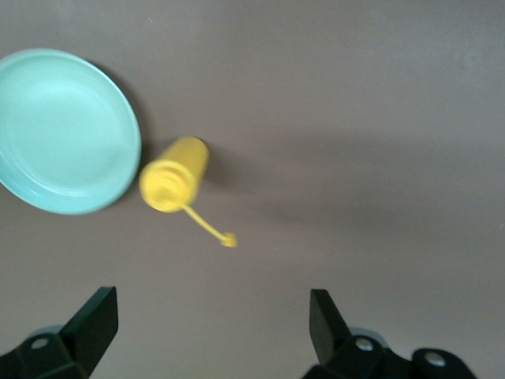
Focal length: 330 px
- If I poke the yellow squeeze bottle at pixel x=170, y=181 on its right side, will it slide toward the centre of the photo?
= no
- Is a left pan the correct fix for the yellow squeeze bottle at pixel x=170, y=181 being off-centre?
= yes
